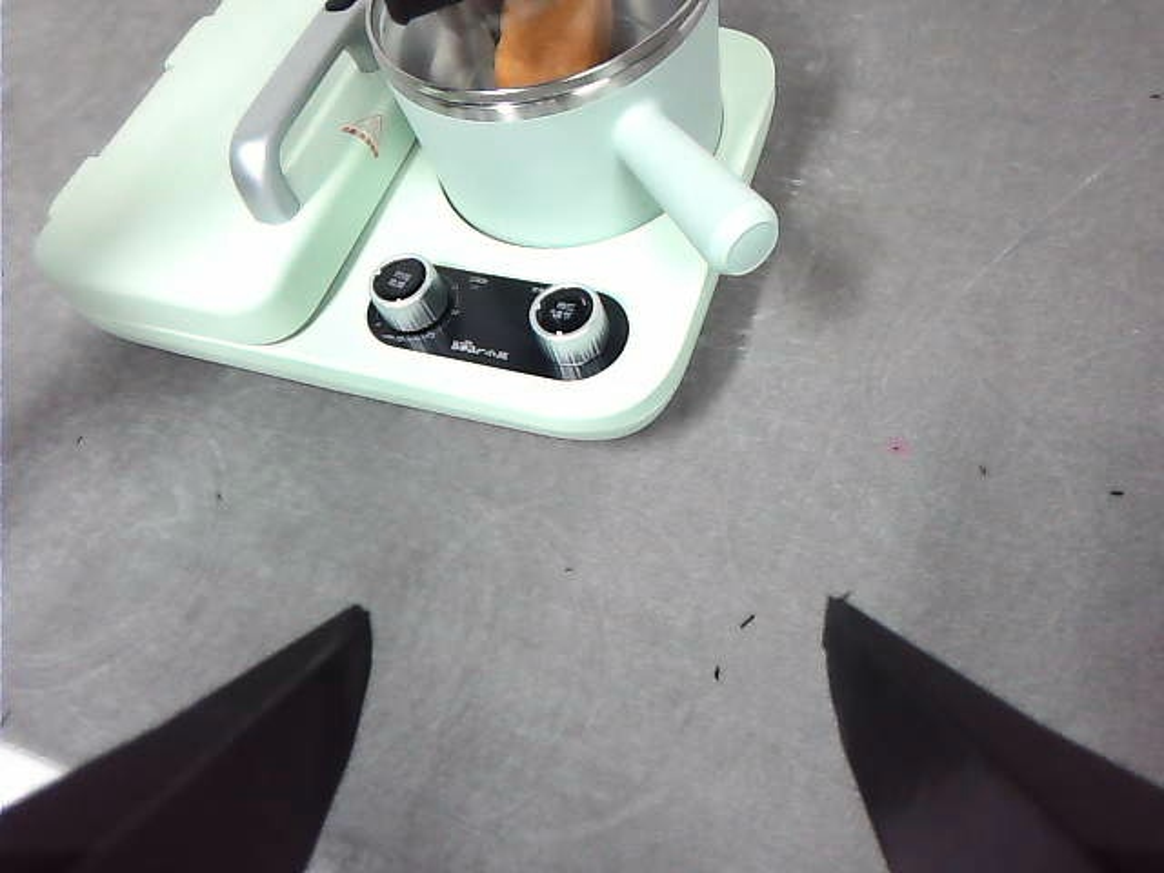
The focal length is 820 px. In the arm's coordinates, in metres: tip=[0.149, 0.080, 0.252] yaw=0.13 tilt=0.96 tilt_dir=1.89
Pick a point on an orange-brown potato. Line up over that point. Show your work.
Orange-brown potato: at (551, 37)
Where the gripper would land: (752, 832)
Error right in the picture ~ -0.046 m
Error up in the picture ~ 0.303 m
Picture right, in the arm's axes = (cos(yaw), sin(yaw)) = (cos(0.13), sin(0.13)) = (0.992, 0.130)
Picture up, in the arm's axes = (-sin(yaw), cos(yaw)) = (-0.130, 0.992)
Move = error right * picture right + error up * picture up = -0.046 * (0.992, 0.130) + 0.303 * (-0.130, 0.992) = (-0.085, 0.295) m
New position = tip + move = (0.149, 0.080) + (-0.085, 0.295) = (0.064, 0.375) m
Length of the move = sqrt((-0.085)**2 + 0.295**2) = 0.307 m
Lined up to begin with (within 0.02 m)? 0.307 >= 0.02, so no
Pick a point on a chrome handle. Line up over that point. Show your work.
Chrome handle: at (333, 35)
Where the gripper would land: (752, 832)
Error right in the picture ~ -0.160 m
Error up in the picture ~ 0.343 m
Picture right, in the arm's axes = (cos(yaw), sin(yaw)) = (cos(0.13), sin(0.13)) = (0.992, 0.130)
Picture up, in the arm's axes = (-sin(yaw), cos(yaw)) = (-0.130, 0.992)
Move = error right * picture right + error up * picture up = -0.160 * (0.992, 0.130) + 0.343 * (-0.130, 0.992) = (-0.203, 0.319) m
New position = tip + move = (0.149, 0.080) + (-0.203, 0.319) = (-0.054, 0.399) m
Length of the move = sqrt((-0.203)**2 + 0.319**2) = 0.378 m
Lined up to begin with (within 0.02 m)? 0.378 >= 0.02, so no
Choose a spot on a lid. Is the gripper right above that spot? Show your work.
Lid: at (151, 240)
Where the gripper would land: (752, 832)
Error right in the picture ~ -0.267 m
Error up in the picture ~ 0.264 m
Picture right, in the arm's axes = (cos(yaw), sin(yaw)) = (cos(0.13), sin(0.13)) = (0.992, 0.130)
Picture up, in the arm's axes = (-sin(yaw), cos(yaw)) = (-0.130, 0.992)
Move = error right * picture right + error up * picture up = -0.267 * (0.992, 0.130) + 0.264 * (-0.130, 0.992) = (-0.299, 0.227) m
New position = tip + move = (0.149, 0.080) + (-0.299, 0.227) = (-0.150, 0.307) m
Length of the move = sqrt((-0.299)**2 + 0.227**2) = 0.375 m
Lined up (within 0.02 m)? 0.375 >= 0.02, so no
